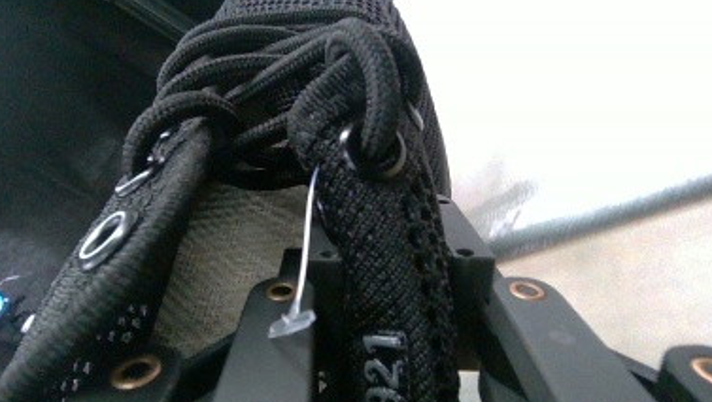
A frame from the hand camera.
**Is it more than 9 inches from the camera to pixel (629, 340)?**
yes

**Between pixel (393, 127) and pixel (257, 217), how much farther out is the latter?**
Close to 1.0 inches.

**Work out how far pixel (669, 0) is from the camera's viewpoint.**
It's about 16.1 inches away.

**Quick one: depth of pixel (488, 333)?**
The depth is 3.0 inches.

